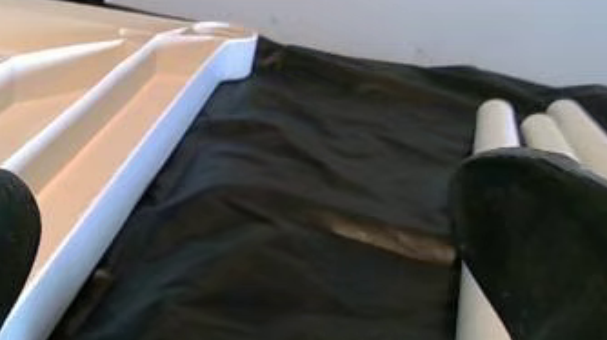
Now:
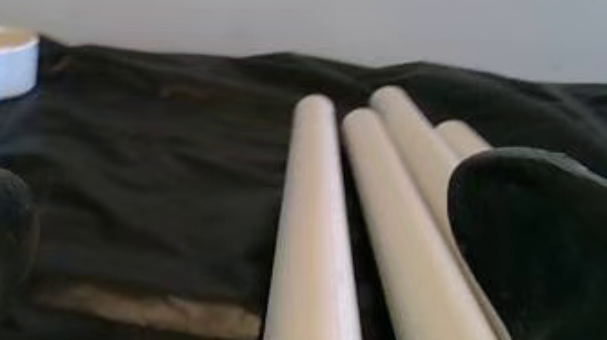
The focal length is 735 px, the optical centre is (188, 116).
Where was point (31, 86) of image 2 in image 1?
[249, 73]
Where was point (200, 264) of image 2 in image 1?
[405, 211]
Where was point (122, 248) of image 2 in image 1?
[341, 193]
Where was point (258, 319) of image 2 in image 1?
[454, 251]
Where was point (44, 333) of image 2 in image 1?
[293, 236]
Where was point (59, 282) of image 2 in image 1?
[297, 208]
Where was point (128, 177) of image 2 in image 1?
[337, 147]
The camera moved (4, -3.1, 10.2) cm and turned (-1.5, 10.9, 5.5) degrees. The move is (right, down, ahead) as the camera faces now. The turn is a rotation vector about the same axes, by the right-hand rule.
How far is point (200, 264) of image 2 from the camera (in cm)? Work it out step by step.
In image 1: (405, 211)
Lens distortion: small
Corrected for the turn = (405, 211) rotated by (1.5, -10.9, -5.5) degrees = (266, 174)
Disparity in y = 174 - 264 = -90 px
Pixels from centre = 174 - 116 = 58 px
Depth = (focal length × move down - pixels from centre × move ahead) / disparity = (735 × (-3.1) - 58 × 10.2) / (-90) = (-2278.5 - 591.6) / (-90) = -2870.1 / (-90) = 31.9 cm
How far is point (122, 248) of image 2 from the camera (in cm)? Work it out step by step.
In image 1: (341, 193)
Lens distortion: small
Corrected for the turn = (341, 193) rotated by (1.5, -10.9, -5.5) degrees = (205, 164)
Disparity in y = 164 - 248 = -84 px
Pixels from centre = 164 - 116 = 48 px
Depth = (focal length × move down - pixels from centre × move ahead) / disparity = (735 × (-3.1) - 48 × 10.2) / (-84) = (-2278.5 - 489.6) / (-84) = -2768.1 / (-84) = 33.0 cm
